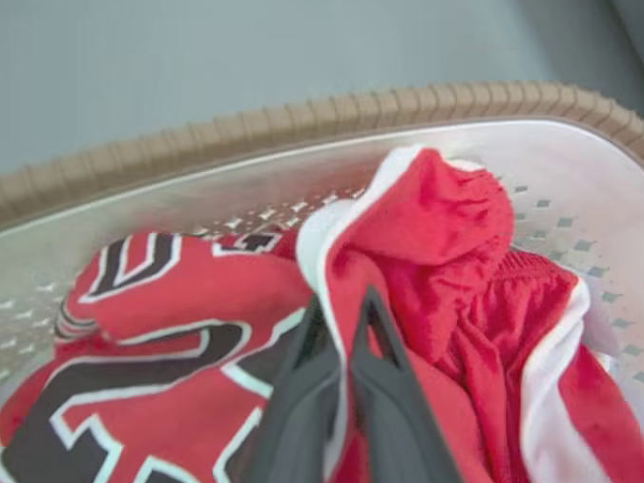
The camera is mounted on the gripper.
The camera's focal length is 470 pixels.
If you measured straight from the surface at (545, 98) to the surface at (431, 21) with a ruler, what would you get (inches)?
9.2
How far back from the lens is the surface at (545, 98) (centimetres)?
15.7
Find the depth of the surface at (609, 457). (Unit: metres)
0.149
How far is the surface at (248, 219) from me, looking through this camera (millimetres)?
167
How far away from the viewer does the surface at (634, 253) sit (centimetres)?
18.2
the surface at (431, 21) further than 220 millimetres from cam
Yes
